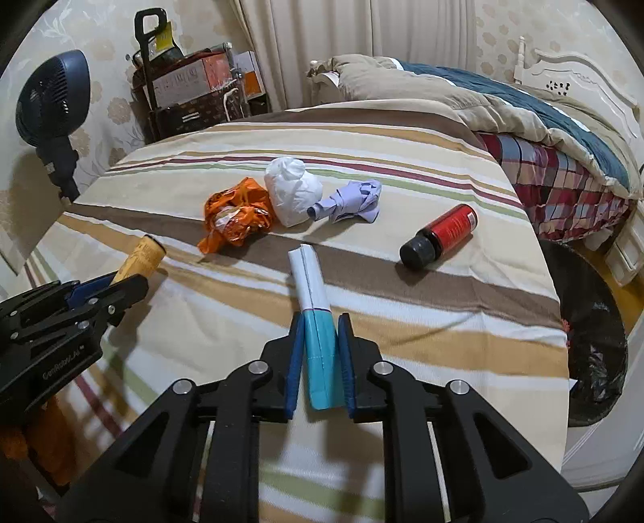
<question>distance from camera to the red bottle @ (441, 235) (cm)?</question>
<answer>The camera is 14.5 cm from the red bottle @ (441, 235).</answer>
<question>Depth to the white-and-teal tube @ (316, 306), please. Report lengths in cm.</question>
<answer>12.1 cm or so.</answer>
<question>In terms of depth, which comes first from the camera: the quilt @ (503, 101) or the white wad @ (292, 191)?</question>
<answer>That's the white wad.</answer>
